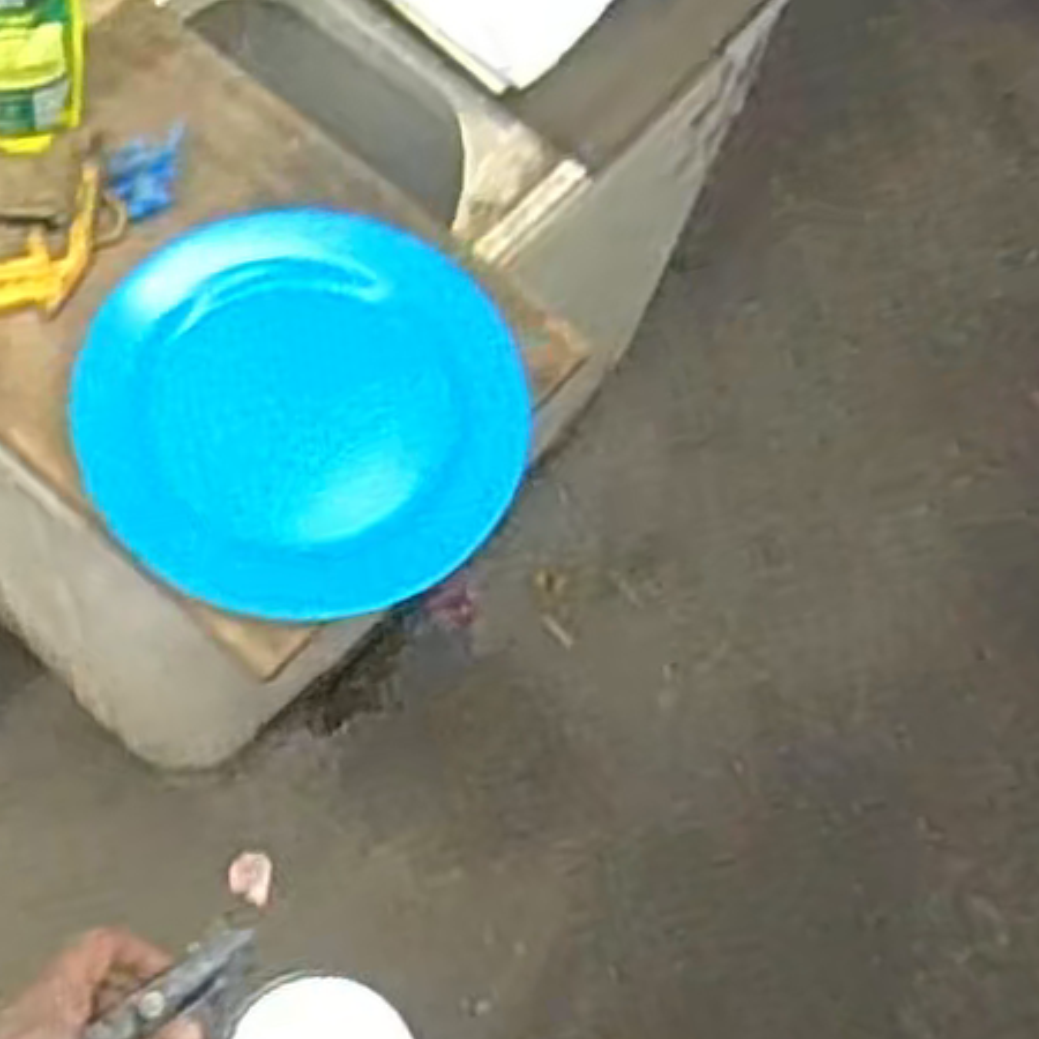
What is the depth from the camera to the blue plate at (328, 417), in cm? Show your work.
Edges: (65, 417), (534, 417)
True size across the line of sight ≈ 26.2 cm
Apparent size = 534 - 65 = 469 px
Focal length ≈ 1550 px
Distance = focal length * true size / apparent size = 1550 * 26.2 / 469 = 86.6 cm
